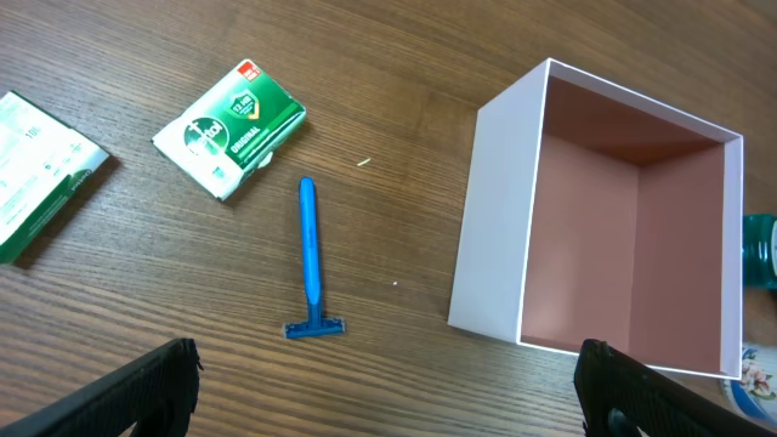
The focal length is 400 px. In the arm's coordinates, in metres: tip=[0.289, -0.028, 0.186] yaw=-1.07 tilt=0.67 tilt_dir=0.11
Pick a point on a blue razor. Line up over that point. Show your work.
Blue razor: at (317, 327)
Where the gripper would land: (308, 308)
Gap right in the picture ~ 0.007 m
Gap up in the picture ~ -0.013 m
Picture right, in the arm's axes = (cos(yaw), sin(yaw)) = (cos(-1.07), sin(-1.07)) = (0.480, -0.877)
Picture up, in the arm's axes = (-sin(yaw), cos(yaw)) = (0.877, 0.480)
Move = gap right * picture right + gap up * picture up = 0.007 * (0.480, -0.877) + (-0.013) * (0.877, 0.480) = (-0.008, -0.012) m
Target = tip + move = (0.289, -0.028) + (-0.008, -0.012) = (0.281, -0.040) m
Distance to move = sqrt((-0.008)**2 + (-0.012)**2) = 0.014 m
Lined up before moving (within 0.02 m)? 0.014 < 0.02, so yes
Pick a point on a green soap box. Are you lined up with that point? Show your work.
Green soap box: at (227, 132)
Where the gripper would land: (308, 308)
Gap right in the picture ~ -0.059 m
Gap up in the picture ~ 0.115 m
Picture right, in the arm's axes = (cos(yaw), sin(yaw)) = (cos(-1.07), sin(-1.07)) = (0.480, -0.877)
Picture up, in the arm's axes = (-sin(yaw), cos(yaw)) = (0.877, 0.480)
Move = gap right * picture right + gap up * picture up = -0.059 * (0.480, -0.877) + 0.115 * (0.877, 0.480) = (0.073, 0.107) m
Target = tip + move = (0.289, -0.028) + (0.073, 0.107) = (0.362, 0.079) m
Distance to move = sqrt(0.073**2 + 0.107**2) = 0.130 m
Lined up (within 0.02 m)? 0.130 >= 0.02, so no
